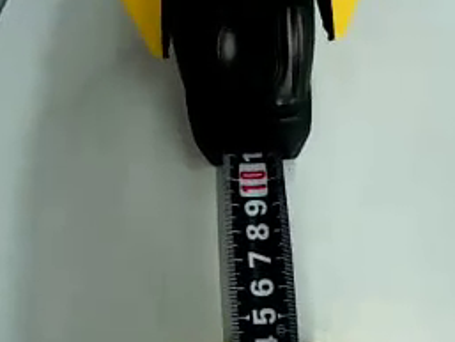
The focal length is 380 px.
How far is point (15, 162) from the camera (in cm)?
15.7
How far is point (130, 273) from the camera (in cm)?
13.7
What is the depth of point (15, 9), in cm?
20.3
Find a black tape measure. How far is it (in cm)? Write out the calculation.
Location: (259, 250)
Edge pixels: (230, 314), (295, 309)
Span in pixels = √((295 − 230)² + (314 − 309)²) = 65 px
Real span ≈ 2.2 cm
Distance from the camera = focal length × real span / span in pixels = 380 × 2.2 / 65 = 12.9 cm
